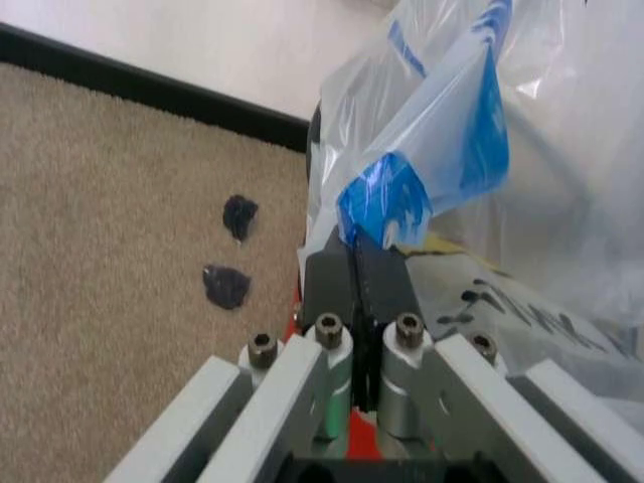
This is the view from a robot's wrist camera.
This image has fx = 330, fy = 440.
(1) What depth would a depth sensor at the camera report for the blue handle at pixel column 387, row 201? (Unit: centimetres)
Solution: 12.3 cm
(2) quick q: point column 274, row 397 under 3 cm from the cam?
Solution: no
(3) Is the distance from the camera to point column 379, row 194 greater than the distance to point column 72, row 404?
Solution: no
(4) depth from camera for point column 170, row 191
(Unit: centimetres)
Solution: 47.8 cm
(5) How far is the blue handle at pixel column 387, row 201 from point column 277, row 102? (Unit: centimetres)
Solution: 44.7 cm
